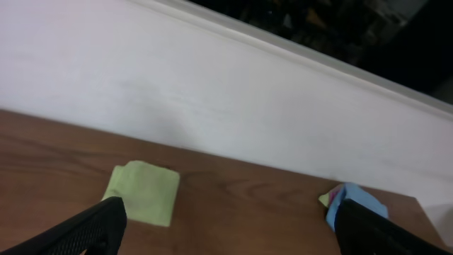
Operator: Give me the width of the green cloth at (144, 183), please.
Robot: 155 mm
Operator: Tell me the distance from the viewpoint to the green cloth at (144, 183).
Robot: 548 mm
